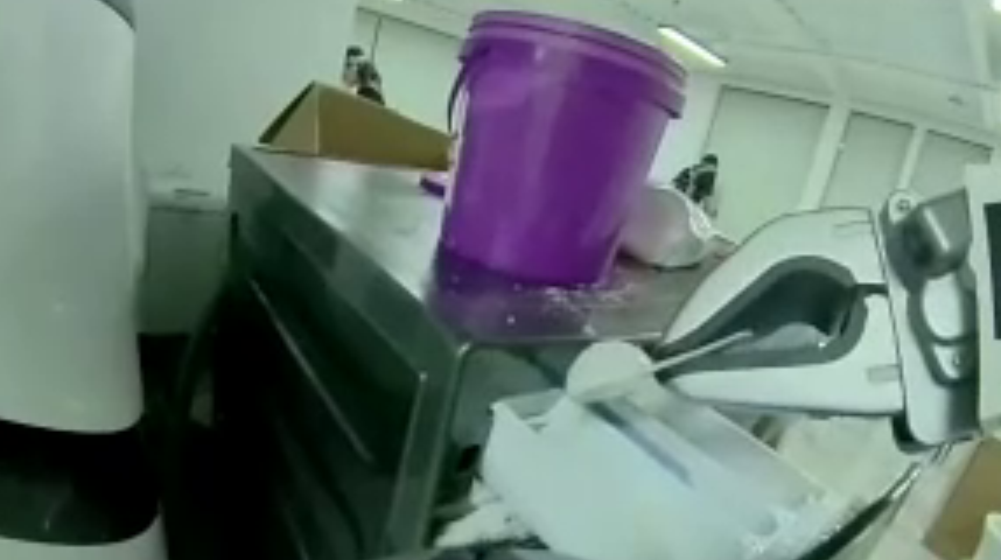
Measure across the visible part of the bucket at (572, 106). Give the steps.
Actual size ≈ 13.0 cm
Opposite edges: (462, 125), (646, 180)
Size in pixels = √((646 - 462)² + (180 - 125)²) = 192 px
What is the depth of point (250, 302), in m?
0.517
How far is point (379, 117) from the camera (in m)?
1.111
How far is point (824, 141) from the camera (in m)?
4.981
